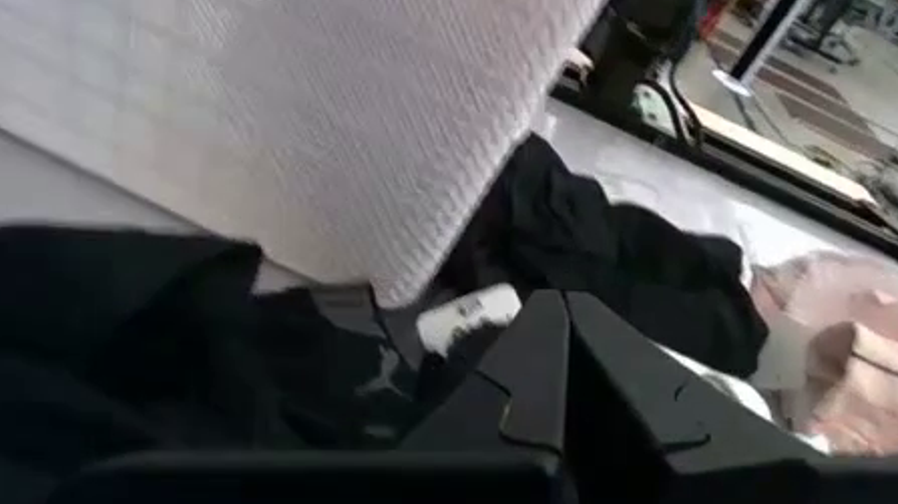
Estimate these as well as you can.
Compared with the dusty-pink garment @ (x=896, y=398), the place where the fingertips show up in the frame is higher.
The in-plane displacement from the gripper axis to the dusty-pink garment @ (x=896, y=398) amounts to 21.1 centimeters right and 16.3 centimeters down.
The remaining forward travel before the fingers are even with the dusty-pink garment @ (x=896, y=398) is 20.4 centimeters.
